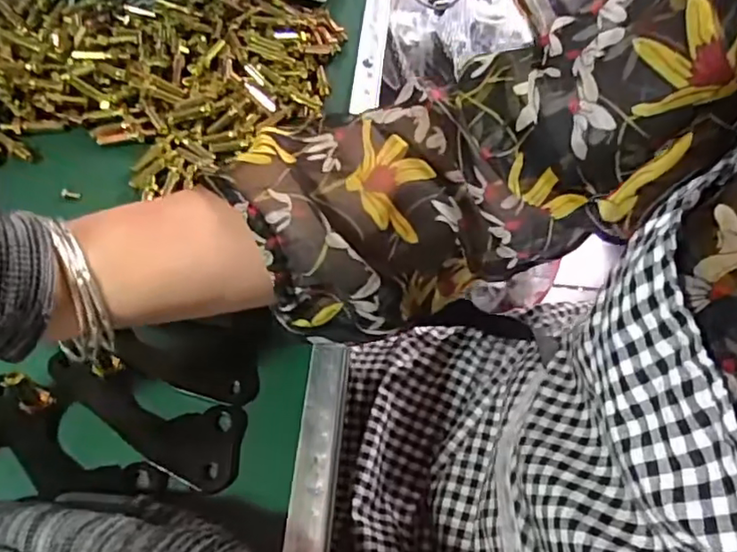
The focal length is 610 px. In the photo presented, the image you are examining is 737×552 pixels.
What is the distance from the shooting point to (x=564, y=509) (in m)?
0.263

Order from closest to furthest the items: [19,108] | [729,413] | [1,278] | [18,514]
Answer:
[729,413]
[1,278]
[18,514]
[19,108]

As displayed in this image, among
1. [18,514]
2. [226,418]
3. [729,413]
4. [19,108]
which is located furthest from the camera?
[19,108]

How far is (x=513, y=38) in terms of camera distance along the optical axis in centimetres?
83.2

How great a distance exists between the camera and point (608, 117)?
226 millimetres

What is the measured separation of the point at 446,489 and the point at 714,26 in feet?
1.020

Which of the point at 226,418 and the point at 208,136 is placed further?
the point at 208,136

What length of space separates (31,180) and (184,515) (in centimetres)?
25.1

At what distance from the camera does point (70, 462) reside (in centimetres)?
29.2

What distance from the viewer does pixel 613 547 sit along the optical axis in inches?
9.19

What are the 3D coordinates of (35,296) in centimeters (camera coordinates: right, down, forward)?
(-11.3, 0.7, 20.7)

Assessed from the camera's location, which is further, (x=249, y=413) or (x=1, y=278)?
(x=249, y=413)

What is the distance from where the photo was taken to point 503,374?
18.40 inches

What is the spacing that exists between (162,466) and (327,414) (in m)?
0.083

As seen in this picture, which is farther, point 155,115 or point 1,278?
point 155,115

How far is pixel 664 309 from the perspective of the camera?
0.190 metres

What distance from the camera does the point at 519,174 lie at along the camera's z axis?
26.6cm

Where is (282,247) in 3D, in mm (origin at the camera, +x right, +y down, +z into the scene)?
(-35, -12, 250)

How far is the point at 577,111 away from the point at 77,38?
0.370m

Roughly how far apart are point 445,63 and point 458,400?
526mm

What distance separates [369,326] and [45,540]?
0.155 m

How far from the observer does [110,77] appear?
429 millimetres

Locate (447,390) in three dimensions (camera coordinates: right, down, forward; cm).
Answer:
(6.4, 9.2, 48.7)
